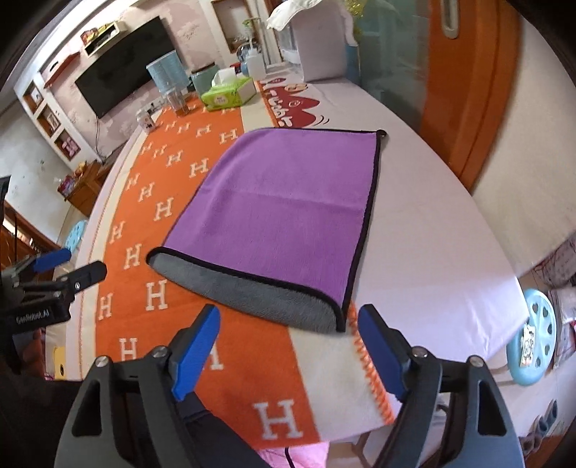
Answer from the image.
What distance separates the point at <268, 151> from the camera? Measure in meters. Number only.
0.368
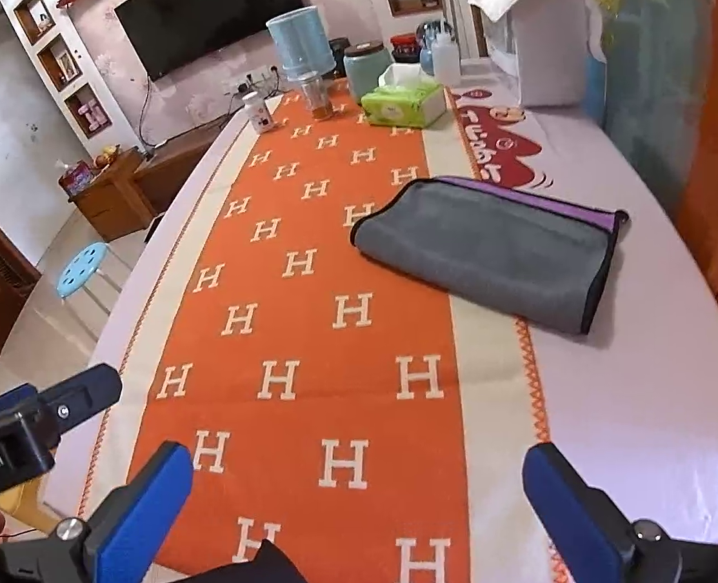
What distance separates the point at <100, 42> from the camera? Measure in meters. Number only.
1.827
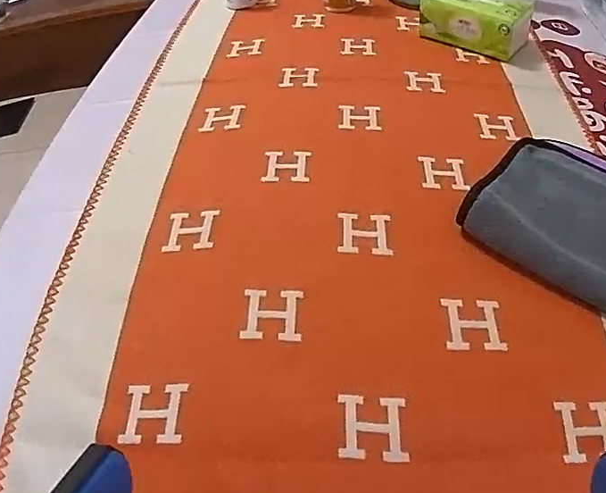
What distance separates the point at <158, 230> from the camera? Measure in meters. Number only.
0.476
